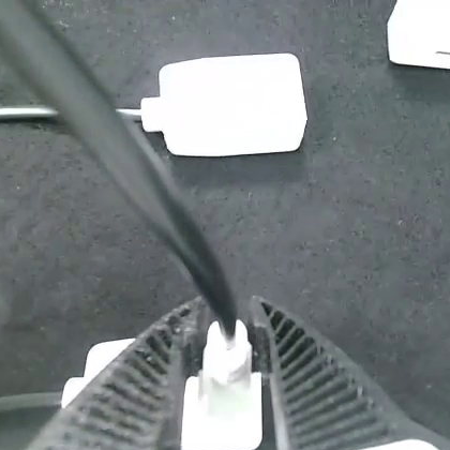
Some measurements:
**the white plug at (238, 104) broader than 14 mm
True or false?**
true

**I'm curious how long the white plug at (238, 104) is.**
56 mm

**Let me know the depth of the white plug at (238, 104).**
163 mm

